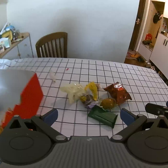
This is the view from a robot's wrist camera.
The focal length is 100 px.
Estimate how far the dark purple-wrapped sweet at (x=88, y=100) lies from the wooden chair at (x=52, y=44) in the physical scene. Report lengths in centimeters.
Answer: About 88.0 centimeters.
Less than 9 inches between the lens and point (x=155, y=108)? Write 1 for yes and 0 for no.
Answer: 1
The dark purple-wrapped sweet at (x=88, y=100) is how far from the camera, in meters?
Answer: About 0.307 meters.
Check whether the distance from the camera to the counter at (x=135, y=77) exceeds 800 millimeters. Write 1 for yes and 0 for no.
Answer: 0
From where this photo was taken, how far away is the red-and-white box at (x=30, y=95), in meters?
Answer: About 0.247 meters.
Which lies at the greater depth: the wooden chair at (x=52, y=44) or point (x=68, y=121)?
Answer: The wooden chair at (x=52, y=44).
